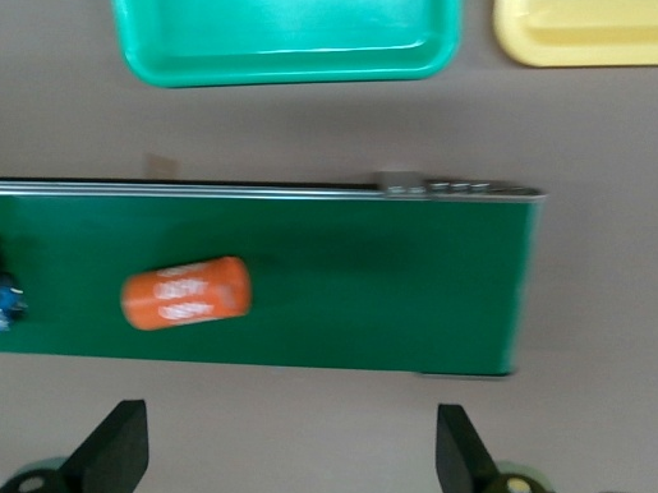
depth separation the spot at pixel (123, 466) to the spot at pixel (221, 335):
27.7 cm
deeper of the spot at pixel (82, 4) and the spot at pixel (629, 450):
the spot at pixel (629, 450)
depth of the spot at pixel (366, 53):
37.5 cm
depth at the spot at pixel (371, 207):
35.8 cm
